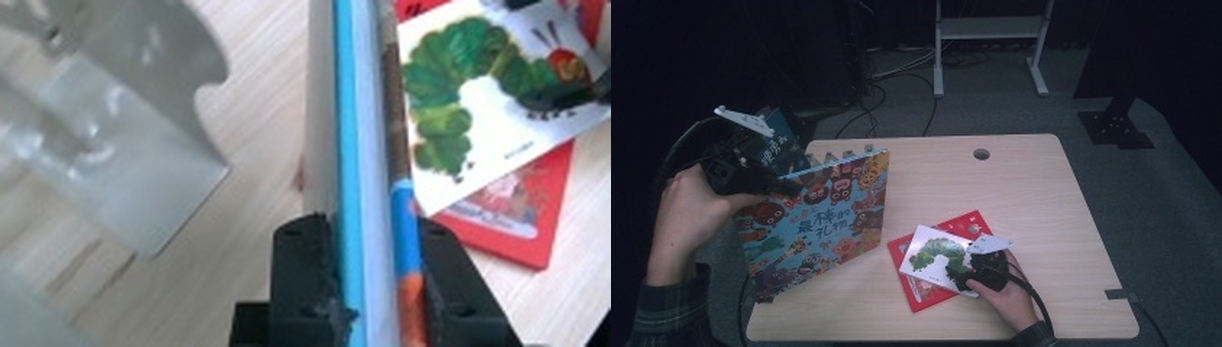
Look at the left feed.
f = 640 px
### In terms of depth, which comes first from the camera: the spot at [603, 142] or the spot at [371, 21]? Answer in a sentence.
Of the spot at [603, 142] and the spot at [371, 21], nearest the camera position is the spot at [371, 21].

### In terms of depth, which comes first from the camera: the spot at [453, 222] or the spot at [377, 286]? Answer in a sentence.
Of the spot at [453, 222] and the spot at [377, 286], nearest the camera position is the spot at [377, 286].

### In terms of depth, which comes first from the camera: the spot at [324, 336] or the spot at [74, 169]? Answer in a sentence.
Of the spot at [324, 336] and the spot at [74, 169], nearest the camera position is the spot at [324, 336].

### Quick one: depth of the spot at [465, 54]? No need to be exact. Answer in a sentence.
The camera is separated from the spot at [465, 54] by 45 centimetres.

